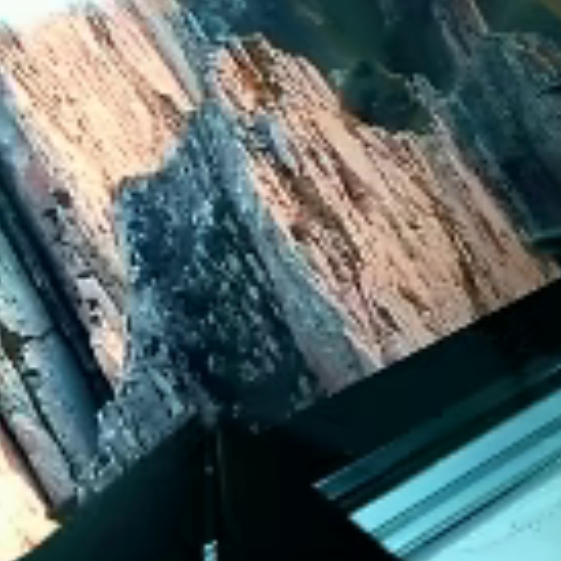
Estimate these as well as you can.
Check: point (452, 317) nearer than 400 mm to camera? no
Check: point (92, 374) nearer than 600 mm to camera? yes
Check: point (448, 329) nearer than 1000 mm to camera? yes
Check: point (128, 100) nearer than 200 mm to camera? no
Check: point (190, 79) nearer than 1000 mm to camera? yes
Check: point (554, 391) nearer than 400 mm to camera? no
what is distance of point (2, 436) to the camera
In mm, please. roughly 464 mm
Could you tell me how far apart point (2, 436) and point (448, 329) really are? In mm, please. roughly 269 mm
